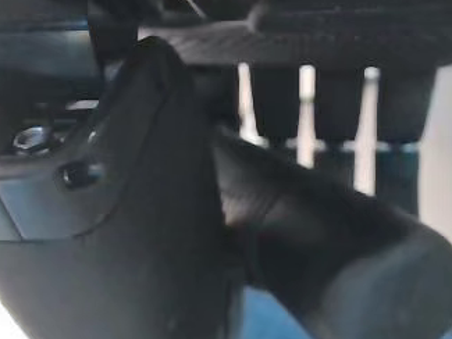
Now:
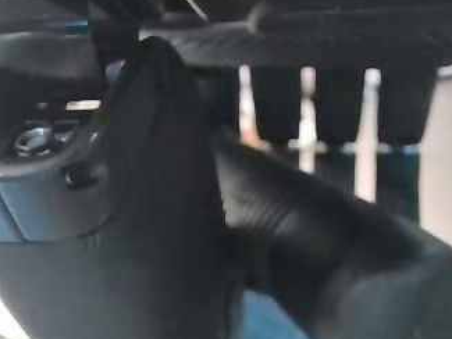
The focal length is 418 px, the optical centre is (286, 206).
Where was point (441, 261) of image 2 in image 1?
on the gripper
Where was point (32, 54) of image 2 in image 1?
on the gripper
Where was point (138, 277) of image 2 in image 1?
on the gripper
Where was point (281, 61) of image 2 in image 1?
on the gripper
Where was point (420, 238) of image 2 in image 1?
on the gripper
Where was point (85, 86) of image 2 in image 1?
on the gripper
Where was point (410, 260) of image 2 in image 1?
on the gripper
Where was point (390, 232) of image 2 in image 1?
on the gripper
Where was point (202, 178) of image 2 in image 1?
on the gripper
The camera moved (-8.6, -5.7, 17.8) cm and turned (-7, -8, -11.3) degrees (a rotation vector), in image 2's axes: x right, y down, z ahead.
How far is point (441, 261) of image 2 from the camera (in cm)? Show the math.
In image 1: it moves with the camera, so can't triangulate
Depth: about 7.2 cm
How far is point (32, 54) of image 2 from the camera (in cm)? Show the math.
In image 1: it moves with the camera, so can't triangulate
Depth: about 5.6 cm
